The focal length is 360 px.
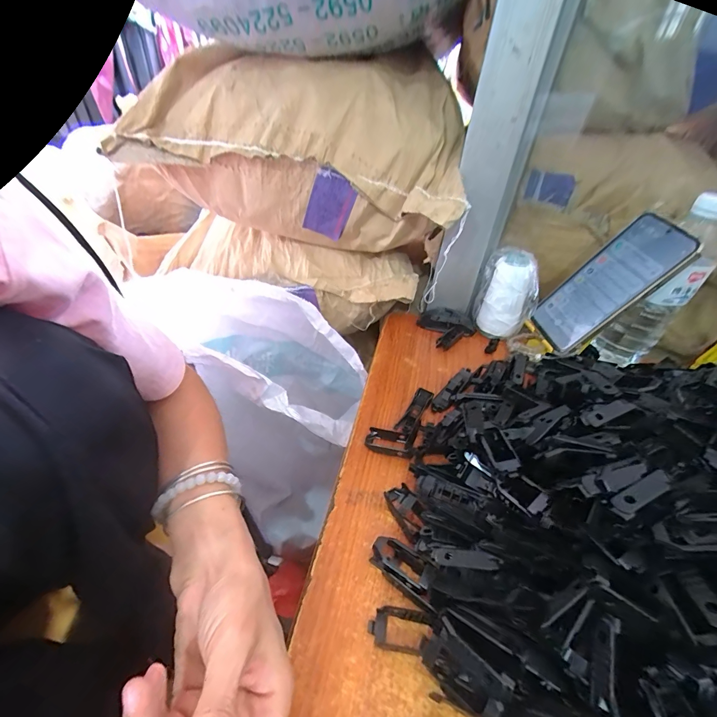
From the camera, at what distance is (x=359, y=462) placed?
34.1 centimetres

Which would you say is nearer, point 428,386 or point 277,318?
point 428,386

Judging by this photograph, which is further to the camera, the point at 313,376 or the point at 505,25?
the point at 313,376

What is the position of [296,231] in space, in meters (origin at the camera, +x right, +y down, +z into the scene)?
(-0.090, -0.185, 0.524)

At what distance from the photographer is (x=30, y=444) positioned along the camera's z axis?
16.1 centimetres

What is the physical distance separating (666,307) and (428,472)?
359 millimetres

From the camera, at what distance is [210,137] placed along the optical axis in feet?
1.471

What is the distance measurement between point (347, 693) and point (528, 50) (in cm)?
55.1

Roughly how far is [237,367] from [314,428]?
0.120 m

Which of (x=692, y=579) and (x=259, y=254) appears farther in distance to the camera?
(x=259, y=254)

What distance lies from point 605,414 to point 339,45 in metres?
0.475

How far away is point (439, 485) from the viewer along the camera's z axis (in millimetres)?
311

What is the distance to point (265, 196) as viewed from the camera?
0.476 m

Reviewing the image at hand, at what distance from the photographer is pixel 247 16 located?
370 mm

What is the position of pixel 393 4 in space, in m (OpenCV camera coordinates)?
(0.035, -0.354, 0.360)

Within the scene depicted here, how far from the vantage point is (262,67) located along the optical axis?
0.437 metres

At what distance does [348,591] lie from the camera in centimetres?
25.9

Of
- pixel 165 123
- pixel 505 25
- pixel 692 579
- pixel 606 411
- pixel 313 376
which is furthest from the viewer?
pixel 313 376

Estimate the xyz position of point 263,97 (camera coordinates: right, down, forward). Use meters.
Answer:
(-0.113, -0.310, 0.429)

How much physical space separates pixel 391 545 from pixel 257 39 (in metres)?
0.534

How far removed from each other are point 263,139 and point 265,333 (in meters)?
0.266

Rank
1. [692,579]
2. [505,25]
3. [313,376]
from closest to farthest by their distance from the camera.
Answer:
[692,579] < [505,25] < [313,376]

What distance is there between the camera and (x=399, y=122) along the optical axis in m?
0.430
